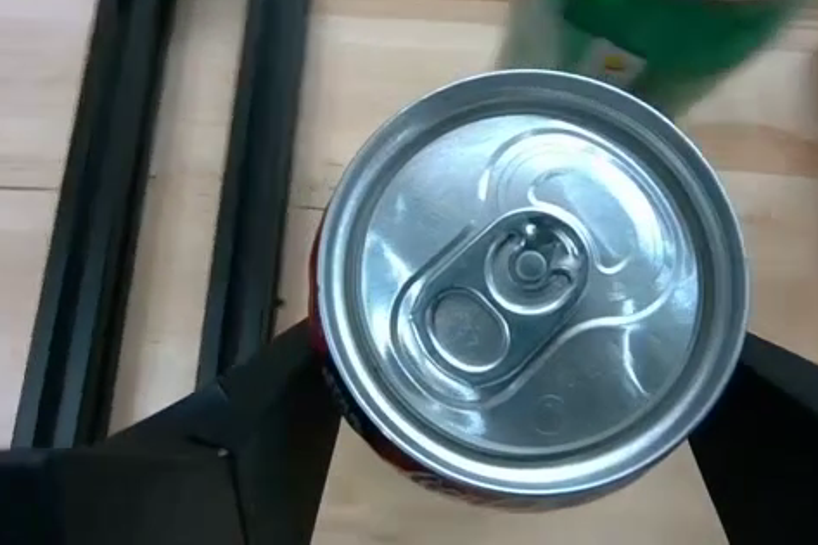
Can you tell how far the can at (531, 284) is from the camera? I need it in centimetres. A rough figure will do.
8
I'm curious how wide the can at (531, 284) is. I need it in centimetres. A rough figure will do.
6
